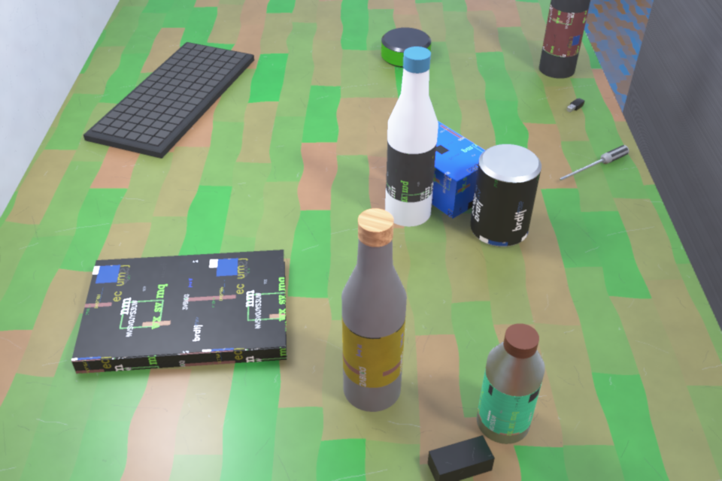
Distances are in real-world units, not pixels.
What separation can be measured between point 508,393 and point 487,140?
0.523m

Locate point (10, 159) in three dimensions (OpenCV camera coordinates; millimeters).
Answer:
(-470, -109, 1017)

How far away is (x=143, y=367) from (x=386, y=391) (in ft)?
0.861

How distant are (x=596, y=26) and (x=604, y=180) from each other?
2.461 metres

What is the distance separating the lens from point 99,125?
1.115 m

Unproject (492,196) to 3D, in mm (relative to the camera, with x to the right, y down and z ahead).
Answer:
(156, -52, 898)

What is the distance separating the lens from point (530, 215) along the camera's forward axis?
931 millimetres

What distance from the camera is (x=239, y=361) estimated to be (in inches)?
31.92

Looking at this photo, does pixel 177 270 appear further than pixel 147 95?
No

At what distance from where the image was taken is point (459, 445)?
714 millimetres

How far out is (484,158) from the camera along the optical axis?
2.958 ft

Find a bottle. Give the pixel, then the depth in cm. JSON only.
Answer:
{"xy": [411, 144], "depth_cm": 89.2}

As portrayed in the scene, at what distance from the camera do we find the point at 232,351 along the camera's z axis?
2.621 ft

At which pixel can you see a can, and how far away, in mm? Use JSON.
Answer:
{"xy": [401, 42], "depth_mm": 1270}

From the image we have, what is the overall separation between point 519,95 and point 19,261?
2.537 feet

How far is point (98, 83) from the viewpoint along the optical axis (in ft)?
4.054

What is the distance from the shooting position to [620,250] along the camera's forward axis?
0.945 metres

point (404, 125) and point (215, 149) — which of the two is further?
point (215, 149)

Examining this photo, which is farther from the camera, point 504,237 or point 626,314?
point 504,237
